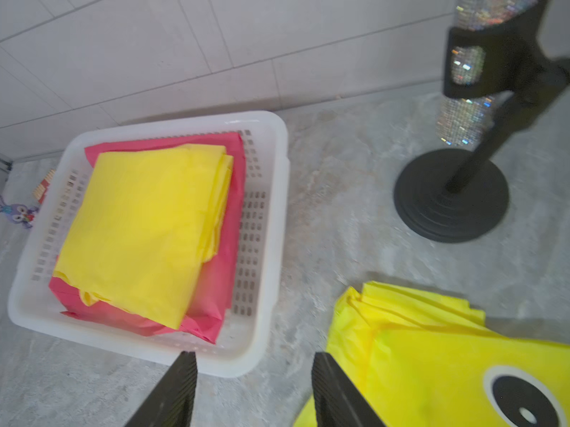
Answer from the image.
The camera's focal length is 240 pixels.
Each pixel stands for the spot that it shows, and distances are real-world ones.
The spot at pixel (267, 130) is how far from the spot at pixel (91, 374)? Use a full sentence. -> A string stretched from the spot at pixel (91, 374) to the spot at pixel (267, 130) would measure 43.3 centimetres.
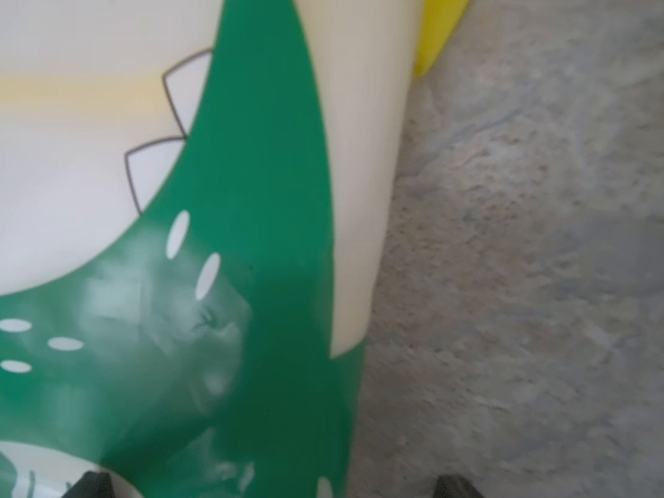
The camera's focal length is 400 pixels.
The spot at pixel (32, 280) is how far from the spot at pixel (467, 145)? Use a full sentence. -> A string stretched from the spot at pixel (467, 145) to the spot at pixel (32, 280) would measure 9.4 centimetres.
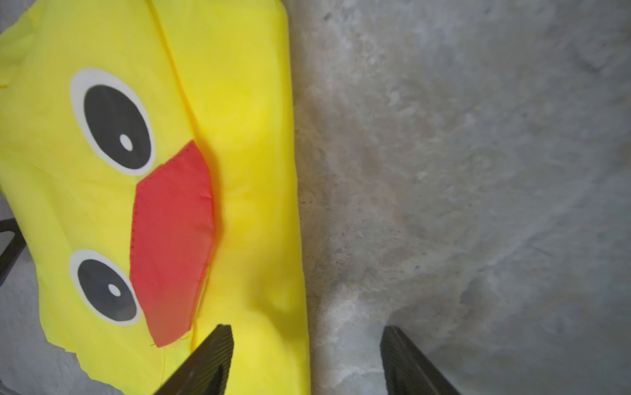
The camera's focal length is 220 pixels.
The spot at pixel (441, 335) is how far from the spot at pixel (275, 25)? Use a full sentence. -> A string stretched from the spot at pixel (275, 25) to the spot at pixel (441, 335) would measure 12.5 centimetres.
